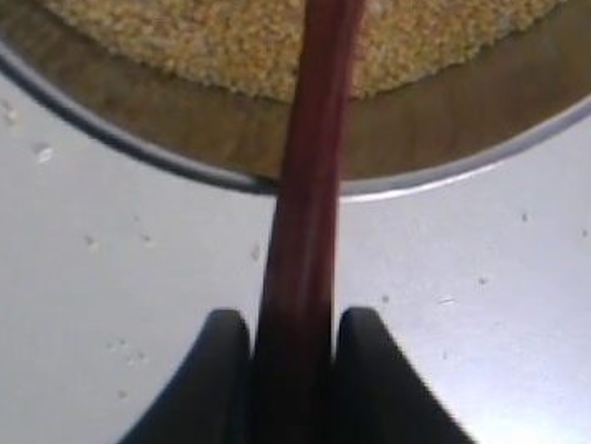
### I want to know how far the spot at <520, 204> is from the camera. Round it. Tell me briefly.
From where the picture was taken, the spot at <520, 204> is about 23cm away.

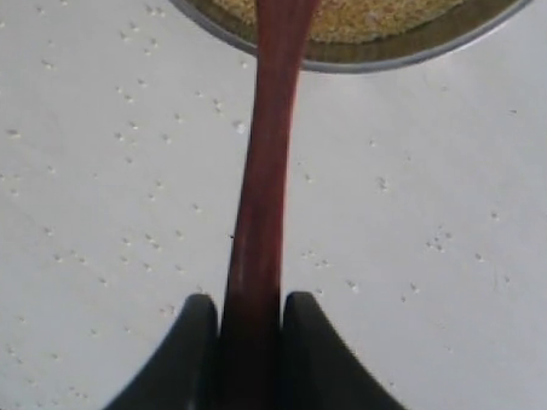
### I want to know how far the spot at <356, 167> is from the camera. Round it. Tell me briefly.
From where the picture was taken, the spot at <356, 167> is about 24cm away.

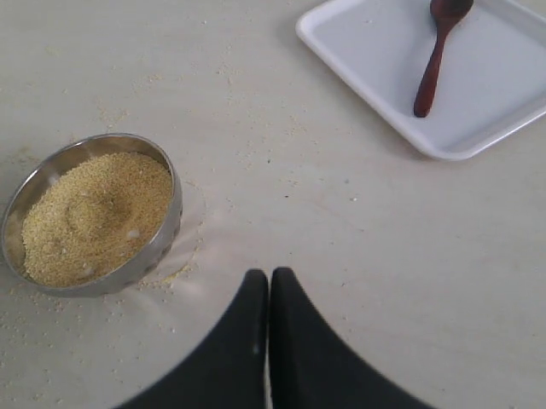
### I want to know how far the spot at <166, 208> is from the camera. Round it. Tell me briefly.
From where the picture was taken, the spot at <166, 208> is about 32cm away.

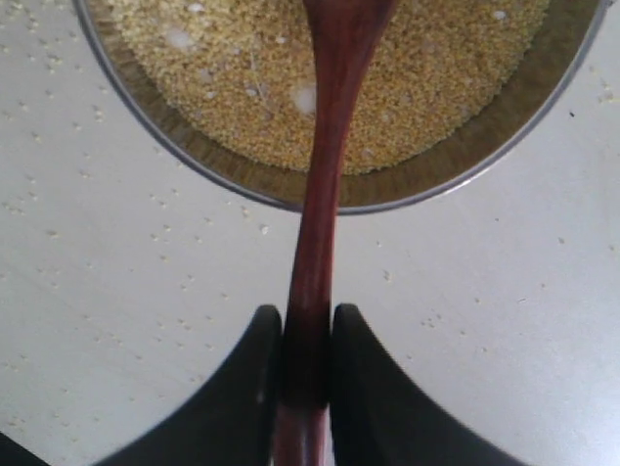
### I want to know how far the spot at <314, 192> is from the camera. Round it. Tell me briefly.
From where the picture was taken, the spot at <314, 192> is about 11cm away.

